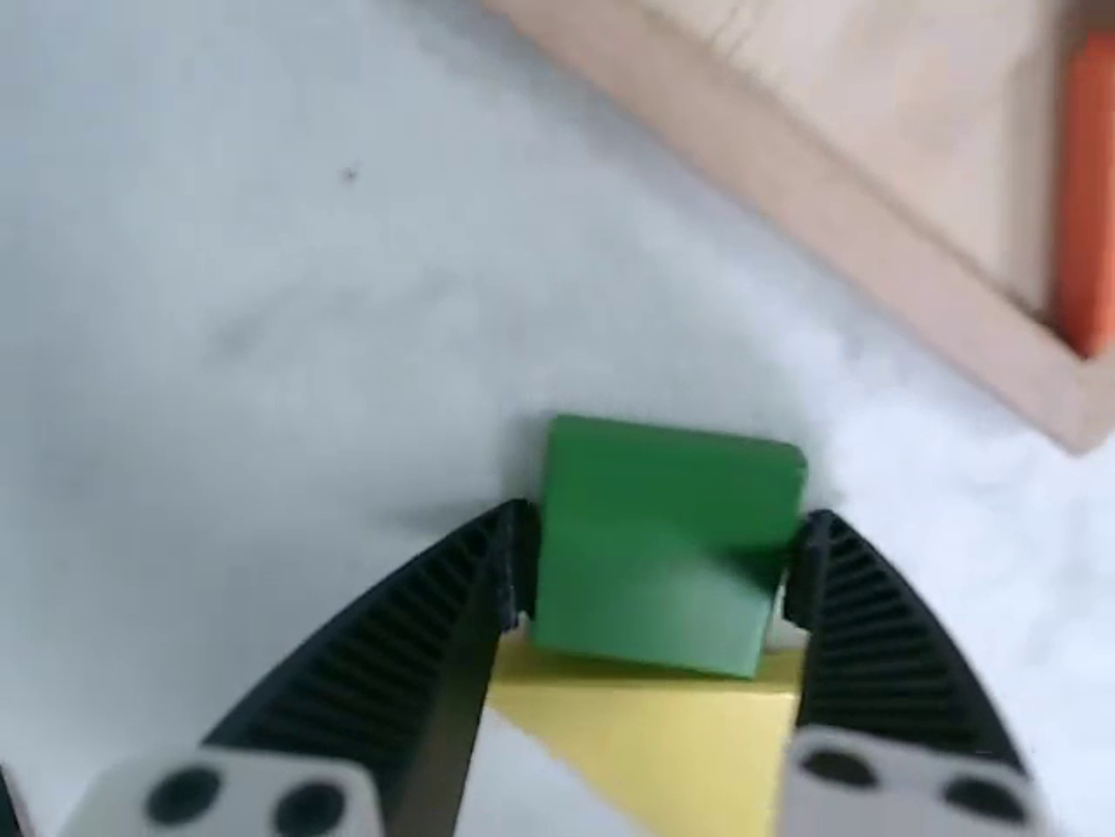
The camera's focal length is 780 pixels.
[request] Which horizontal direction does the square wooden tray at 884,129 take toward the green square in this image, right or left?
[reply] Left
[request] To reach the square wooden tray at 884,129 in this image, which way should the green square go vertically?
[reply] Up
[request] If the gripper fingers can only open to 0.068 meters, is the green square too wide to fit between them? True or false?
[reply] False
